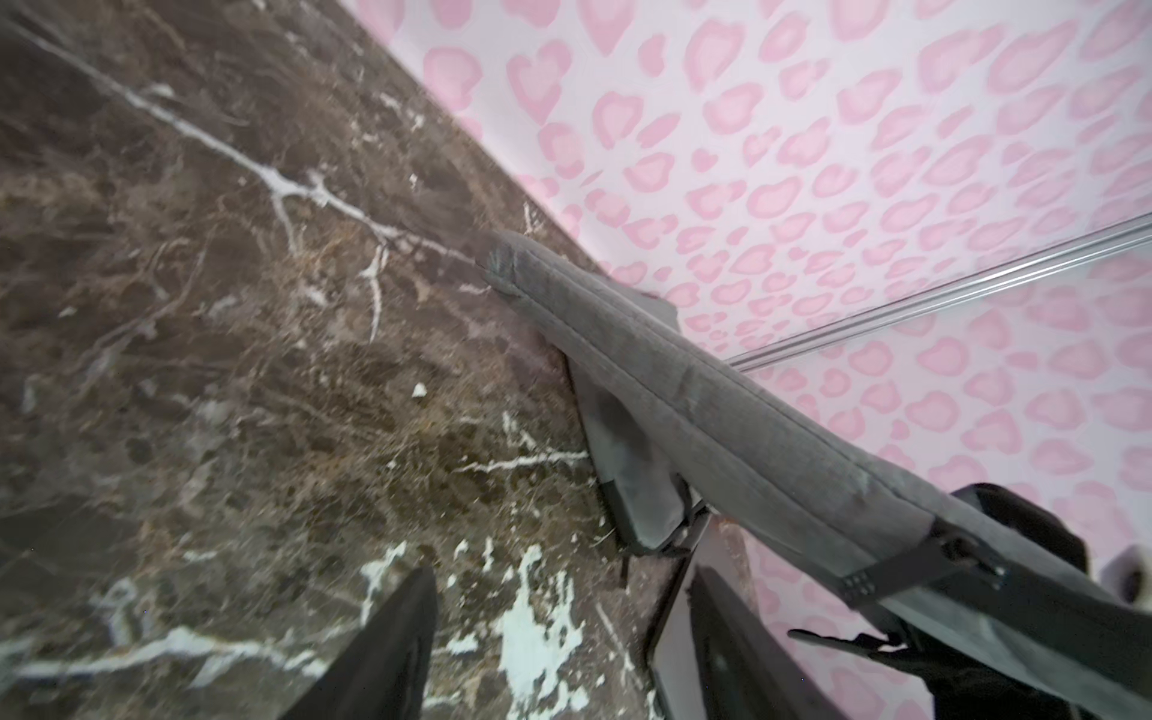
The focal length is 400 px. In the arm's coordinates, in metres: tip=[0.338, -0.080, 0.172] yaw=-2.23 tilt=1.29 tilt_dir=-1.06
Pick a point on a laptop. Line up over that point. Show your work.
Laptop: at (670, 660)
Where the gripper would land: (263, 622)
Error right in the image ≈ 0.373 m
Error up in the image ≈ -0.012 m
Image right, in the arm's axes = (cos(yaw), sin(yaw)) = (cos(-2.23), sin(-2.23)) = (-0.612, -0.790)
Image up, in the arm's axes = (-sin(yaw), cos(yaw)) = (0.790, -0.612)
Move = error right × image right + error up × image up = 0.373 × (-0.612, -0.790) + (-0.012) × (0.790, -0.612) = (-0.238, -0.287) m
Goal = tip + move = (0.338, -0.080) + (-0.238, -0.287) = (0.100, -0.367) m
Distance to move = √((-0.238)² + (-0.287)²) = 0.373 m
Already lined up (within 0.02 m)? 0.373 ≥ 0.02, so no
